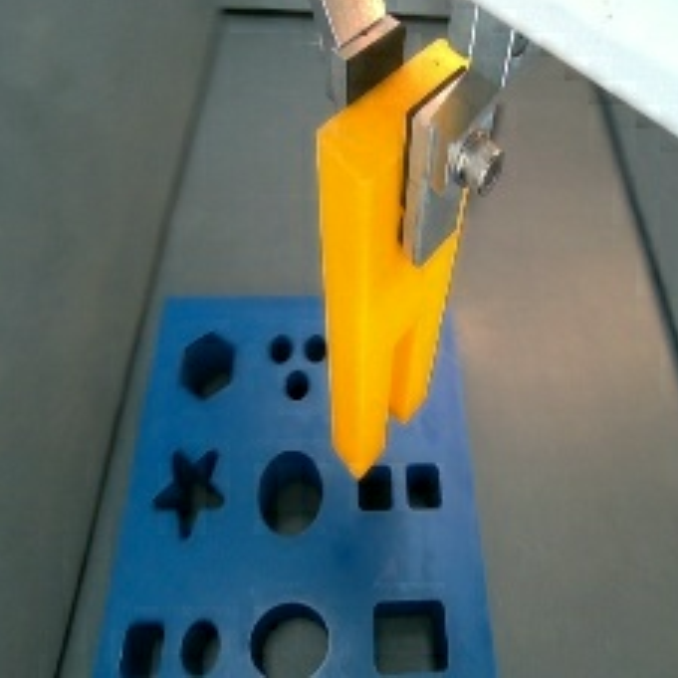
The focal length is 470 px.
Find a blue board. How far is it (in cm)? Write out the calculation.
Pixel: (243, 521)
Opposite edges: (132, 485), (472, 490)
Apparent span = √((472 − 132)² + (490 − 485)²) = 340 px
Physical span ≈ 22.6 cm
Depth = focal length × physical span ÷ apparent span = 470 × 22.6 ÷ 340 = 31.2 cm
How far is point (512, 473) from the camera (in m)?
0.371
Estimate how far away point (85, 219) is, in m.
0.393
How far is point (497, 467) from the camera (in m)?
0.372
